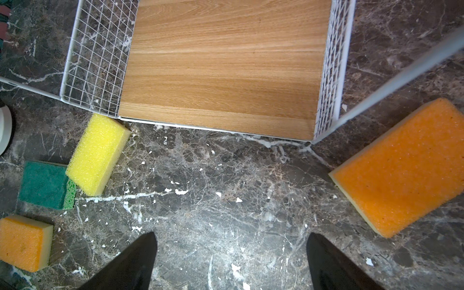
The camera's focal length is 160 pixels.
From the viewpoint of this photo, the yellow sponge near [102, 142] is twenty-six centimetres away.
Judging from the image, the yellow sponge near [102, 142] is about twelve centimetres long.
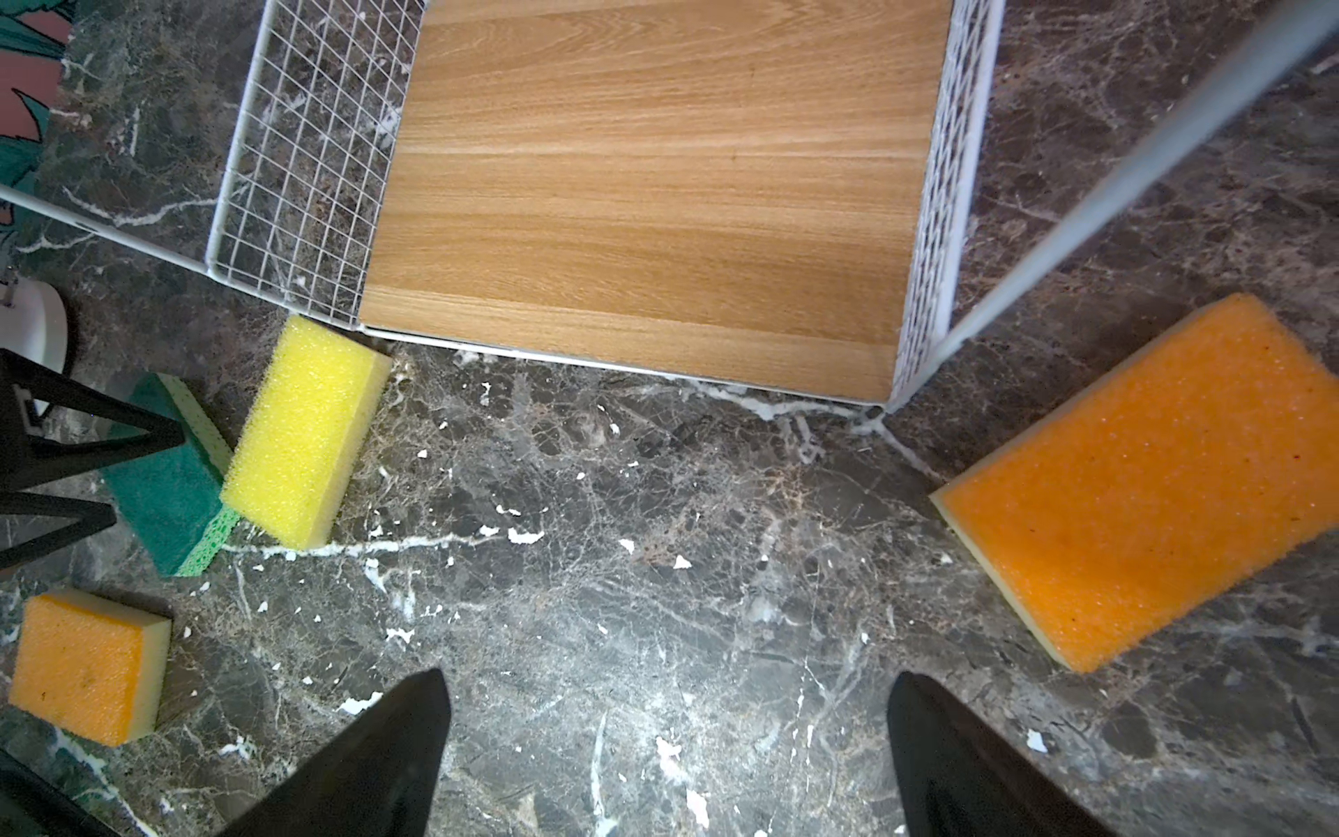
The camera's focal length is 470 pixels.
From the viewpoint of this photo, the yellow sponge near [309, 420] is twenty-seven centimetres away.
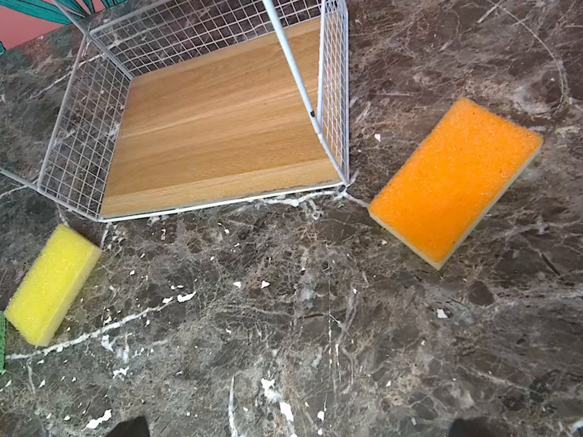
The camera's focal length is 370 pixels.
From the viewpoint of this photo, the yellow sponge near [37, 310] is forty centimetres away.
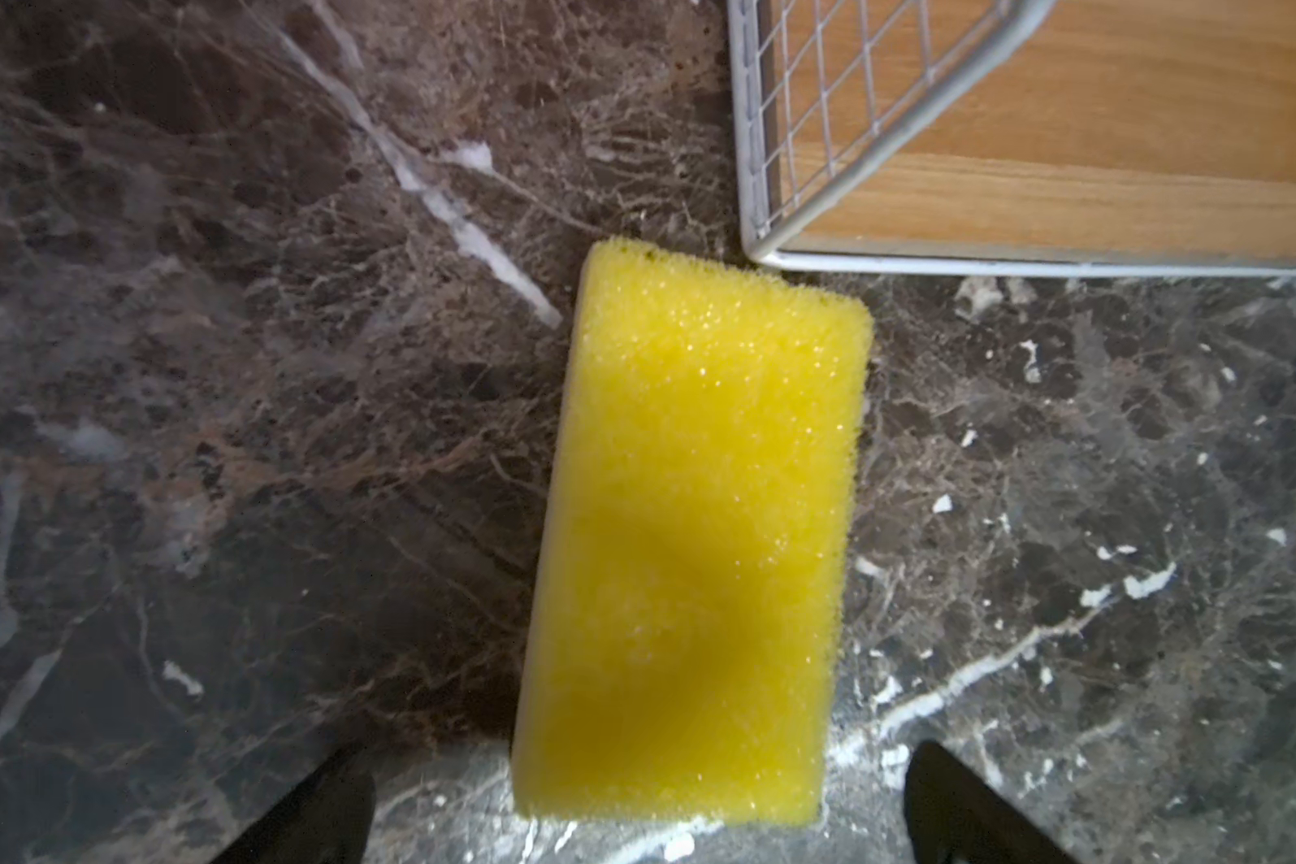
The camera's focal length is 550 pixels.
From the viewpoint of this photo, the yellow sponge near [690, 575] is twelve centimetres away.
